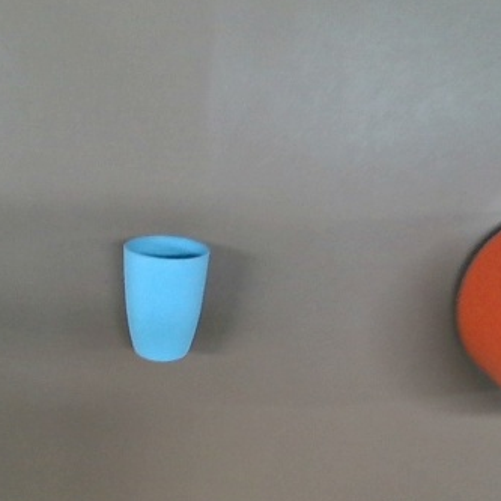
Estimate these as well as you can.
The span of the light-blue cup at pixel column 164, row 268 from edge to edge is 7.1 centimetres.
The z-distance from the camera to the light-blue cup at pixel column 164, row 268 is 51.2 centimetres.
